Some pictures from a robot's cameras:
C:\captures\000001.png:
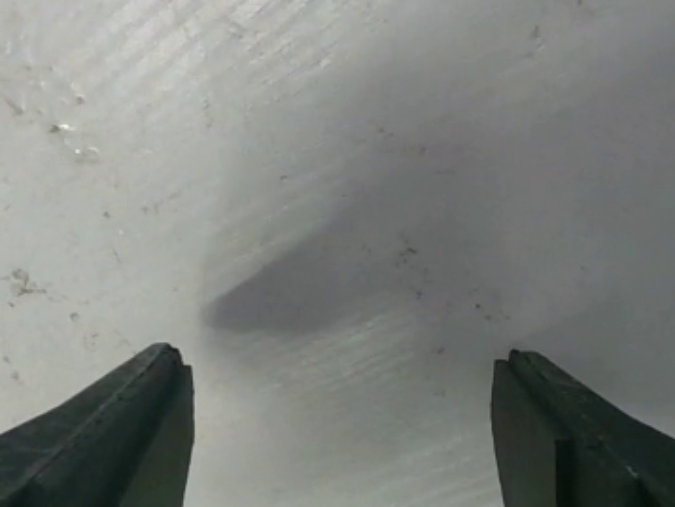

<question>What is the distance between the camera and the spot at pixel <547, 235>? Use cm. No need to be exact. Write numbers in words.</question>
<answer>fourteen centimetres</answer>
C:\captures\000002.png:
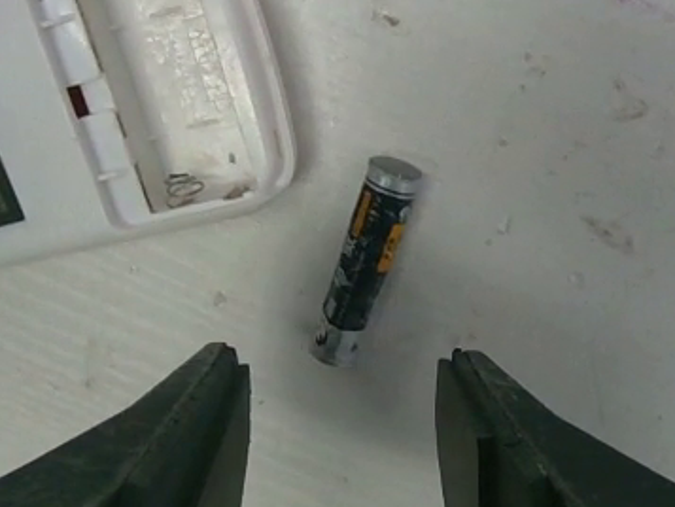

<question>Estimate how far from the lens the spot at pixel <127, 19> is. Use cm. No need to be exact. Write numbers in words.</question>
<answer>fifteen centimetres</answer>
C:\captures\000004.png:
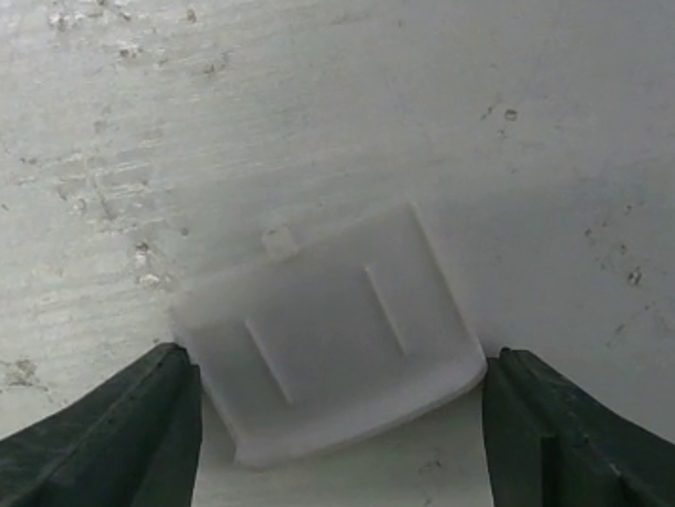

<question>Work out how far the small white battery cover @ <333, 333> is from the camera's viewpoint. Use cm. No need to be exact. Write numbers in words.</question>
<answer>fifteen centimetres</answer>
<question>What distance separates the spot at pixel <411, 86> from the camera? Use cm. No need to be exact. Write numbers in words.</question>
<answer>fourteen centimetres</answer>
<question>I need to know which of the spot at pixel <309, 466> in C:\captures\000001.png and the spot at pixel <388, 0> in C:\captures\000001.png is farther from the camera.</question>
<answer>the spot at pixel <309, 466> in C:\captures\000001.png</answer>
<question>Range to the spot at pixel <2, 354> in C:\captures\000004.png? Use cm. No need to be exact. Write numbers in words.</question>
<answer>fifteen centimetres</answer>
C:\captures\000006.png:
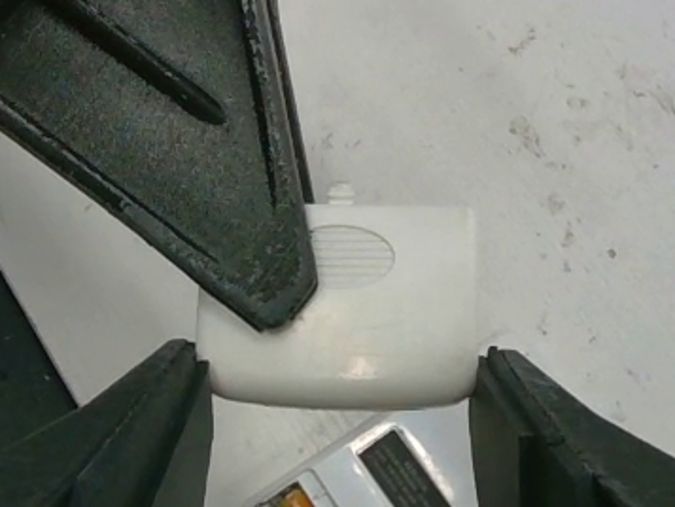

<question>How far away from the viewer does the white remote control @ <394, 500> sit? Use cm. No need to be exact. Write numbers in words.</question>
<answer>twenty-nine centimetres</answer>
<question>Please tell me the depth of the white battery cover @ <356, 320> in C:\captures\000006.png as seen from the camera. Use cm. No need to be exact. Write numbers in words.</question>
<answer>fourteen centimetres</answer>
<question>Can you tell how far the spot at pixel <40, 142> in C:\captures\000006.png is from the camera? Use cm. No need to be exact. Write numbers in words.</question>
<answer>fourteen centimetres</answer>
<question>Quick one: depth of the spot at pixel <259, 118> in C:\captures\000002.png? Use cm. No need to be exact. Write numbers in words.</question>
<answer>fifteen centimetres</answer>
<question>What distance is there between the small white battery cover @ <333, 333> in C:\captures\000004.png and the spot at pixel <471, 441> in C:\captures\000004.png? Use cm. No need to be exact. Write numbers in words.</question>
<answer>three centimetres</answer>
